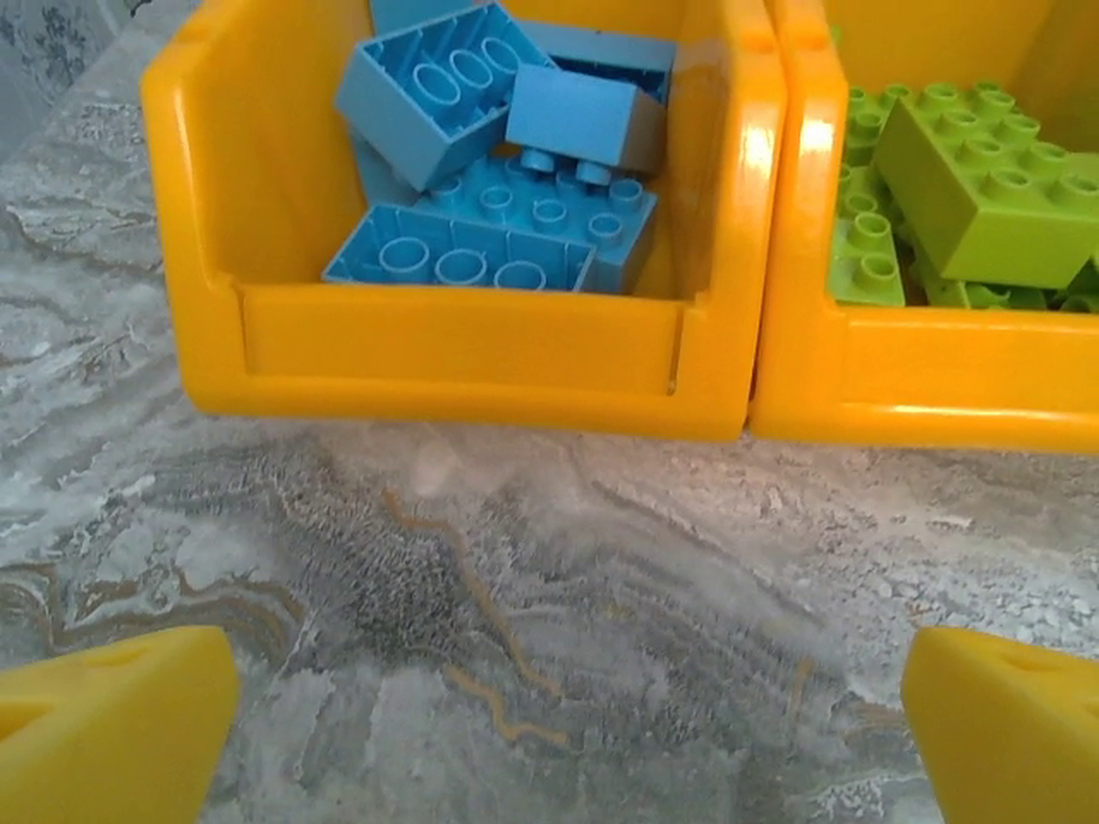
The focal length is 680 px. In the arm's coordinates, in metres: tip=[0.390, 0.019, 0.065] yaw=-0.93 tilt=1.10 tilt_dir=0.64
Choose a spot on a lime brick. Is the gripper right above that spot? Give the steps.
Lime brick: at (998, 205)
Where the gripper would land: (568, 742)
Offset right in the image ≈ 0.100 m
Offset up in the image ≈ 0.104 m
Image right, in the arm's axes = (cos(yaw), sin(yaw)) = (cos(-0.93), sin(-0.93)) = (0.598, -0.802)
Image up, in the arm's axes = (-sin(yaw), cos(yaw)) = (0.802, 0.598)
Move = offset right * image right + offset up * image up = 0.100 * (0.598, -0.802) + 0.104 * (0.802, 0.598) = (0.143, -0.018) m
New position = tip + move = (0.390, 0.019) + (0.143, -0.018) = (0.533, 0.001) m
Length of the move = sqrt(0.143^2 + (-0.018)^2) = 0.144 m
Lined up (within 0.02 m)? 0.144 >= 0.02, so no
